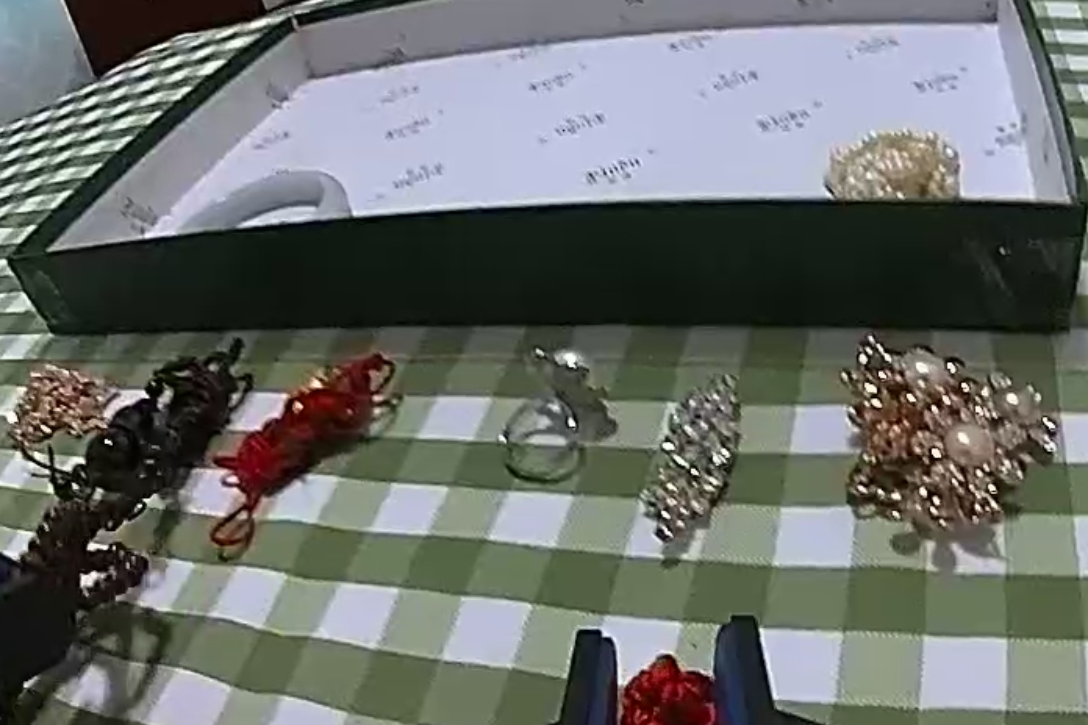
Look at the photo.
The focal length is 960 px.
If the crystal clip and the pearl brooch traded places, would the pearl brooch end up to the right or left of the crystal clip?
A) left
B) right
A
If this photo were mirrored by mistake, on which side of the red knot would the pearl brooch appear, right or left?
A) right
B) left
B
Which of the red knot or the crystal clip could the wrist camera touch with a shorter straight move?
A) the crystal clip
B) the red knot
B
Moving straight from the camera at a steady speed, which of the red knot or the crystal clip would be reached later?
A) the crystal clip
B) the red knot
A
